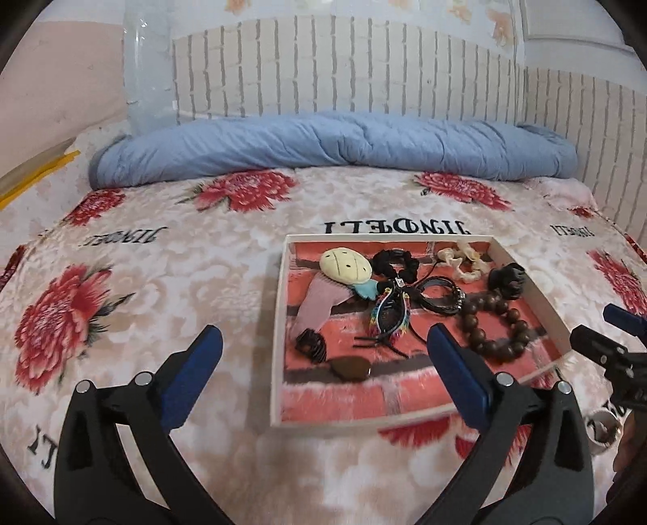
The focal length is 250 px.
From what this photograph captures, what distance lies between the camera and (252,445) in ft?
0.476

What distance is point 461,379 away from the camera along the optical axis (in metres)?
0.074

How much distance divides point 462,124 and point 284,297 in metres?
0.926

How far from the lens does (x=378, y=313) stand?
23.2cm

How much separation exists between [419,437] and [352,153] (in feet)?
2.234

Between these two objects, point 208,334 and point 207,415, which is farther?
point 207,415

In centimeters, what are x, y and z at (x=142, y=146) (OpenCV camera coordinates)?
(-61.9, -37.8, 62.4)

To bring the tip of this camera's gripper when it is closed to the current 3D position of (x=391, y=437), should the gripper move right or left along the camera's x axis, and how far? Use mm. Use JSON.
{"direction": "right", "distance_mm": 54}

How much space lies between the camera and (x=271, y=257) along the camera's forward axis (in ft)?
1.110

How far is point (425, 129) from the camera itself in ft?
2.307

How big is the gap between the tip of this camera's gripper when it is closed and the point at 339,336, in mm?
113

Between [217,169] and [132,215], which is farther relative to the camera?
[217,169]

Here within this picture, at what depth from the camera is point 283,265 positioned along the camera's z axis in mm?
274

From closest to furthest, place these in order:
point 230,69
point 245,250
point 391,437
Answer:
point 391,437, point 245,250, point 230,69

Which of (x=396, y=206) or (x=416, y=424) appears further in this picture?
(x=396, y=206)

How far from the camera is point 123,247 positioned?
35.9 cm

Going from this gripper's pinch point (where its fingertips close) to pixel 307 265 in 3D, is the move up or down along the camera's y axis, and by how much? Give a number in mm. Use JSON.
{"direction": "up", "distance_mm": 24}

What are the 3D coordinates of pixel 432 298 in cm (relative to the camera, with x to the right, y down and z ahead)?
(13.0, 4.9, 27.6)

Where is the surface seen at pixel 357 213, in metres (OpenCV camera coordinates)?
(0.062, -0.080, 0.450)

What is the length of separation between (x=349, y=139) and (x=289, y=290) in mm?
537

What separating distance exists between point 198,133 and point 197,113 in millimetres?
407

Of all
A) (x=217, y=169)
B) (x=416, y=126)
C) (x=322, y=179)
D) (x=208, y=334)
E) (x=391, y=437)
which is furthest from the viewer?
(x=416, y=126)

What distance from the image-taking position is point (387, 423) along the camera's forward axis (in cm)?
14.0

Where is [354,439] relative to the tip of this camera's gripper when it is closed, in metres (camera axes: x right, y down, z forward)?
(0.024, 0.106, 0.023)

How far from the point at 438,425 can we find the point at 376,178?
58.5 cm

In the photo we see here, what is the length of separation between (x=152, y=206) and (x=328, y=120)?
0.567m

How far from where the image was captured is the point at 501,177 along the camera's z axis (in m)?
0.689
